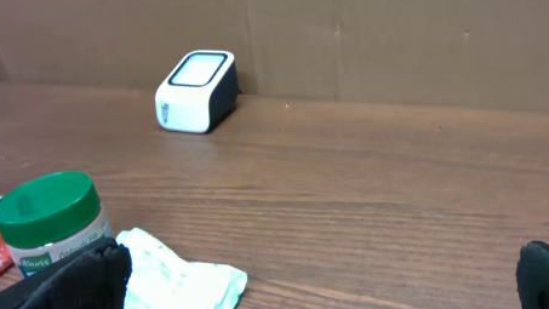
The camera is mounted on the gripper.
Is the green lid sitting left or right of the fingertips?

left

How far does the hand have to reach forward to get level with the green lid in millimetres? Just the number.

159

